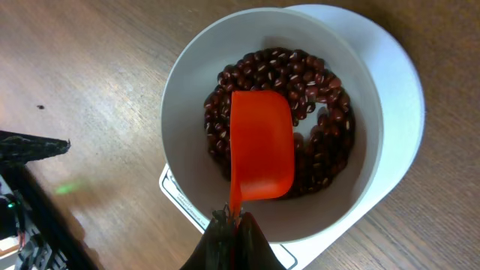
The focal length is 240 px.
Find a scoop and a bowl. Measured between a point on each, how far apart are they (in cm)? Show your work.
Scoop: pixel (260, 116), depth ≈ 13.1 cm
Bowl: pixel (222, 51), depth ≈ 14.8 cm
Offset in the image plane ≈ 4.6 cm
Depth offset = 14.8 - 13.1 = 1.7 cm
Distance = √(offset in the image plane² + depth offset²) = √(4.6² + 1.7²) = 4.9 cm
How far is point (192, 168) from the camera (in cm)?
16.0
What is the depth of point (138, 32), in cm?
26.2
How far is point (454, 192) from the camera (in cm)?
15.9
